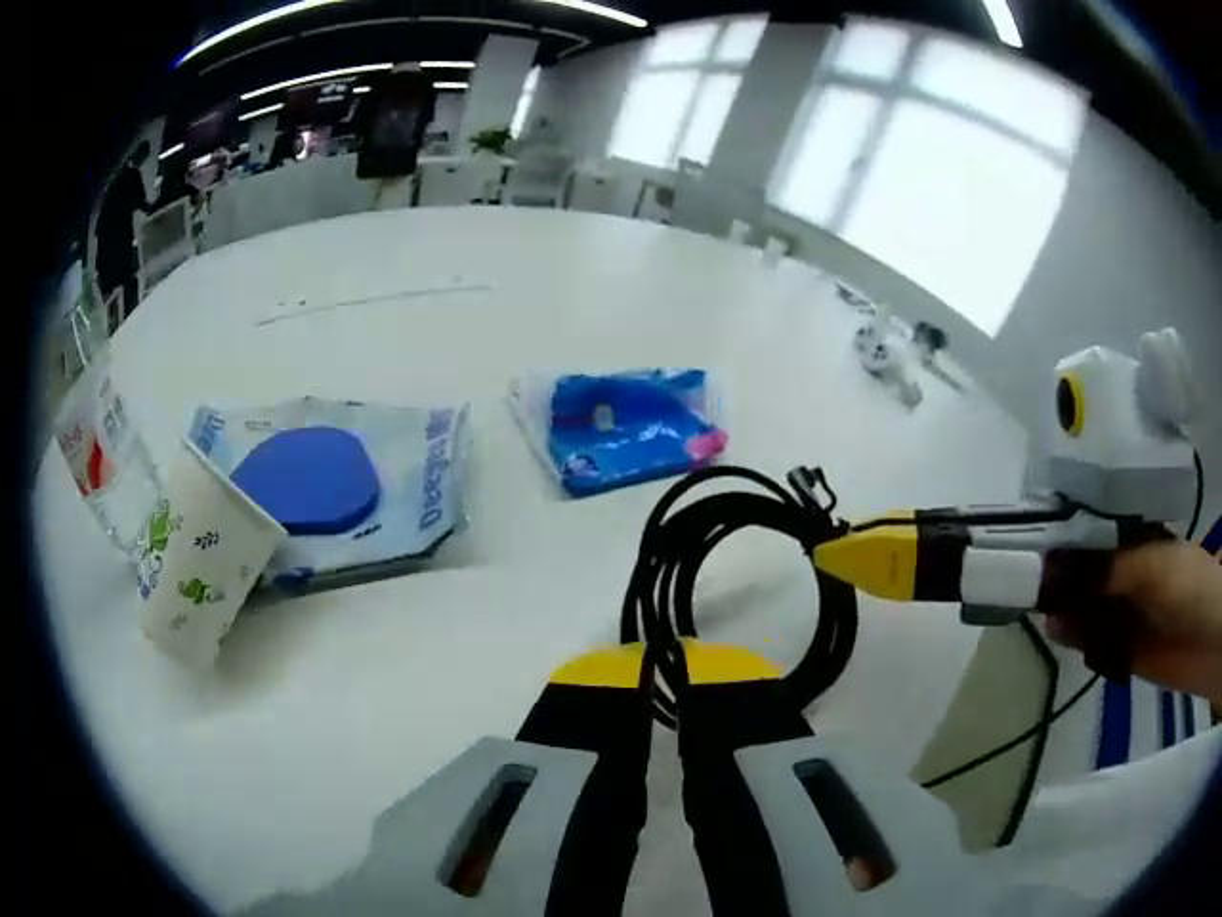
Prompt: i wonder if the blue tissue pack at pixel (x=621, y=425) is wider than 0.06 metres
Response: yes

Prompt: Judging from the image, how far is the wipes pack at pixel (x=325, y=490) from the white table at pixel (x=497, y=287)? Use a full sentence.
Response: The estimated distance from the white table to the wipes pack at pixel (x=325, y=490) is 0.339 metres.

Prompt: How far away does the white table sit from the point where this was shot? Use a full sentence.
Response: In this image, the depth of the white table is roughly 0.416 metres.

